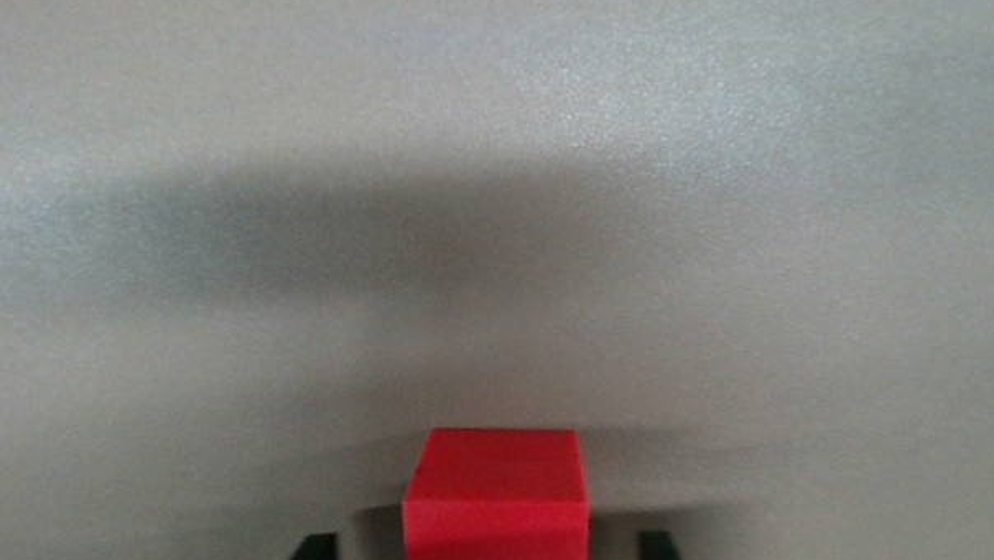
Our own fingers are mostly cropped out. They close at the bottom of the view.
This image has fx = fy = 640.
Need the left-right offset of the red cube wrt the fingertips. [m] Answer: 0.004 m right
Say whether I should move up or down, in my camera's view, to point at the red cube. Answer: up
